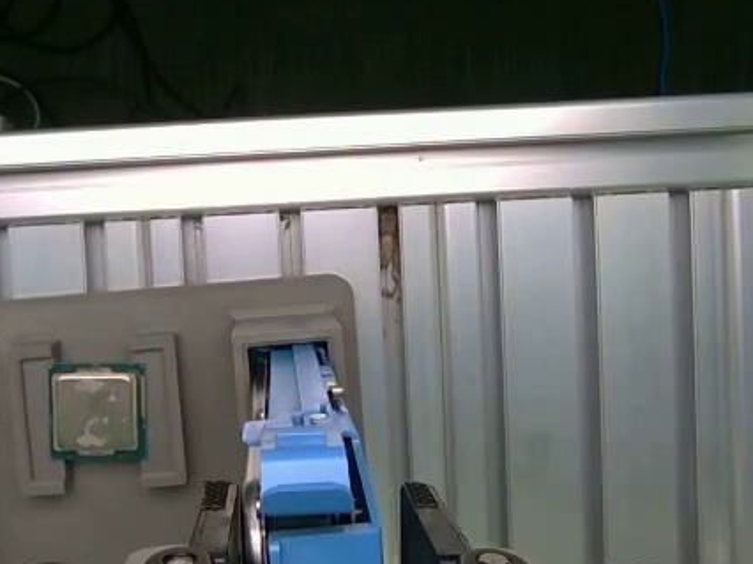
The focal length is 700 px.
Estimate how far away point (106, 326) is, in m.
0.275
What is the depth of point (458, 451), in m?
0.289
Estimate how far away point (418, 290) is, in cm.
28.7
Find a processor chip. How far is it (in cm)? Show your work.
Location: (94, 398)
Edges: (97, 365), (97, 458)
Span in pixels = 458 − 365 = 93 px
Actual span ≈ 3.7 cm
Distance = focal length × actual span ÷ span in pixels = 700 × 3.7 ÷ 93 = 27.8 cm
